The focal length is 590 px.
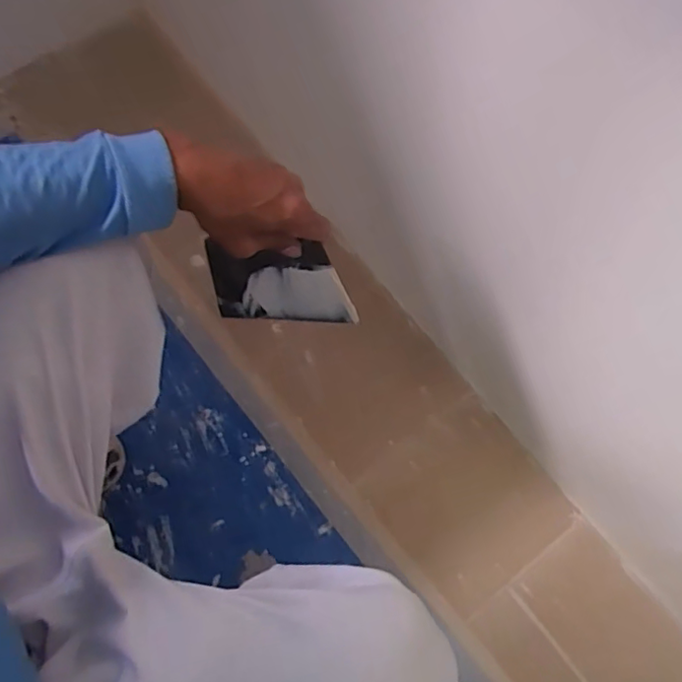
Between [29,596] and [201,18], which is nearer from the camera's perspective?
[29,596]

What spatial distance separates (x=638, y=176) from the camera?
0.493m

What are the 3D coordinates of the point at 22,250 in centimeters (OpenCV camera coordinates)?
(-21.8, -6.2, 40.1)

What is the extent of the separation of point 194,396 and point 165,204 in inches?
15.21

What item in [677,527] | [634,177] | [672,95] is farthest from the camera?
[677,527]

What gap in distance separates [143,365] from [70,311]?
2.88 inches

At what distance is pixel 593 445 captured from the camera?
0.629 m

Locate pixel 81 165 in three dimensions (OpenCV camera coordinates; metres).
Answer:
(-0.175, -0.118, 0.395)

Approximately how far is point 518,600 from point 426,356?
312mm

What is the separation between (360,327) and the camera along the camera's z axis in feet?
2.640

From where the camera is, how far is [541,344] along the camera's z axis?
63.5 cm

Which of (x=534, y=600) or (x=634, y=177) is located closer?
(x=634, y=177)

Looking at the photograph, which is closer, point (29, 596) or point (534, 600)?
point (29, 596)

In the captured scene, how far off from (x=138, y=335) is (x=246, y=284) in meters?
0.124

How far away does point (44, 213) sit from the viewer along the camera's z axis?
393 mm

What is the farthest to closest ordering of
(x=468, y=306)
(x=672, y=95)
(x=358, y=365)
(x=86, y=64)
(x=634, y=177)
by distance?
(x=86, y=64), (x=358, y=365), (x=468, y=306), (x=634, y=177), (x=672, y=95)

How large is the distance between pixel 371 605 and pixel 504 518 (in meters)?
0.397

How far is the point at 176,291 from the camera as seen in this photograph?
32.03 inches

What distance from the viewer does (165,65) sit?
0.977 m

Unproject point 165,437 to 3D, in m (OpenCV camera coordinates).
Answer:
(-0.225, 0.123, 0.749)

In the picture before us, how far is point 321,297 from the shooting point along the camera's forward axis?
21.57 inches

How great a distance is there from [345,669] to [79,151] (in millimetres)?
372

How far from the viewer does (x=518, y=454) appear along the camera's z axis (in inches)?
29.56
